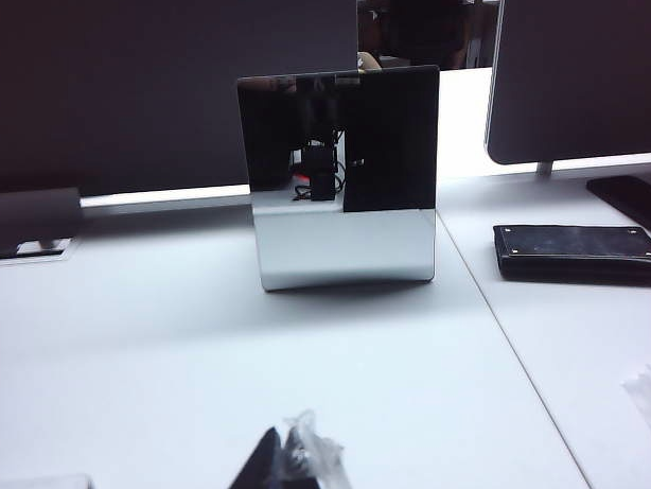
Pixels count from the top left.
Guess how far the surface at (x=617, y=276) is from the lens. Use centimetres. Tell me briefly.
Looking through the camera, the surface at (x=617, y=276) is about 52.8 cm away.

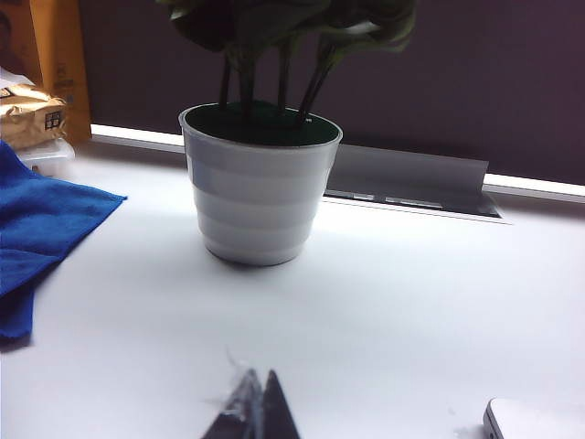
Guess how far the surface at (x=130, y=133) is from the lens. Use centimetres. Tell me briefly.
Looking through the camera, the surface at (x=130, y=133) is about 71.0 cm away.

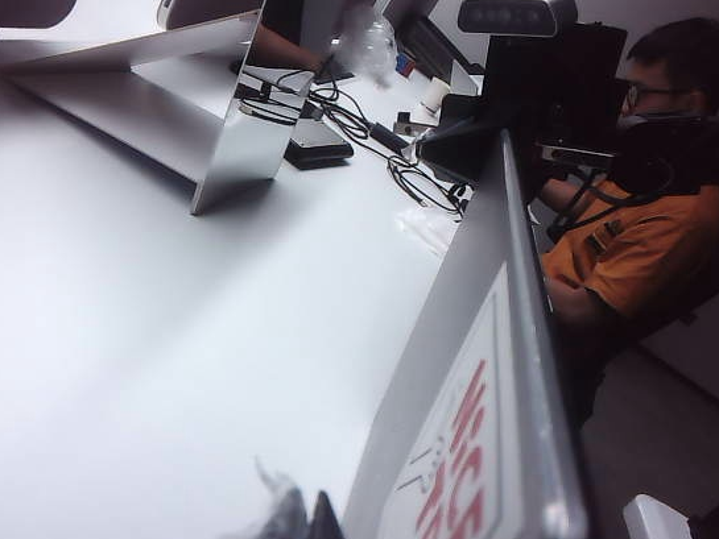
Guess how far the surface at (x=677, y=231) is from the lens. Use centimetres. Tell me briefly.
Looking through the camera, the surface at (x=677, y=231) is about 112.9 cm away.

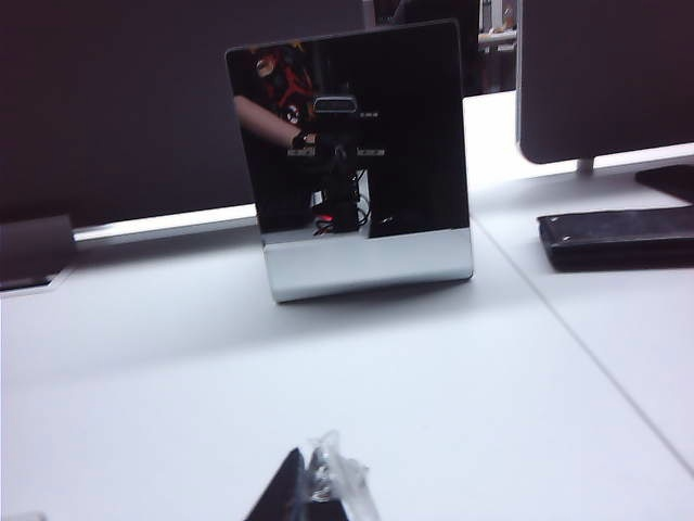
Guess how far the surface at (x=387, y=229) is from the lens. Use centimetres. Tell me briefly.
Looking through the camera, the surface at (x=387, y=229) is about 45.6 cm away.

